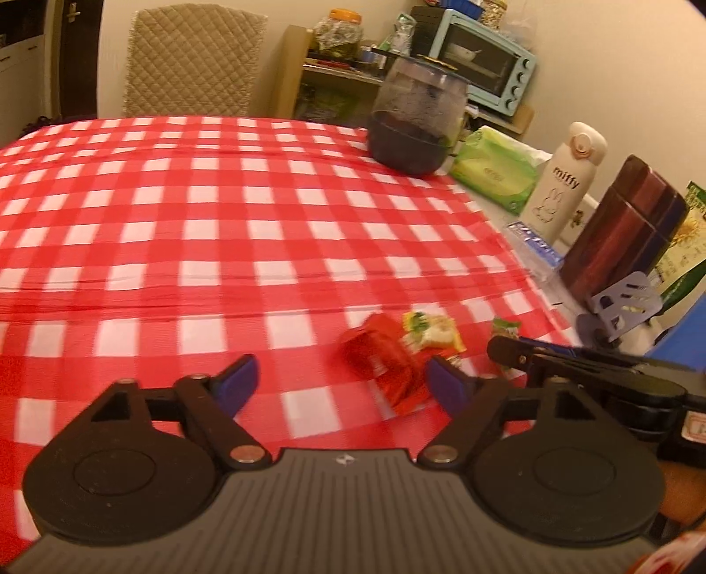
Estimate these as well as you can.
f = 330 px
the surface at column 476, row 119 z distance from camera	1084 mm
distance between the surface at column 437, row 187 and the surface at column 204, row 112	849 mm
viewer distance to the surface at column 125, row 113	785 mm
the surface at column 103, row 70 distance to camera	818 mm
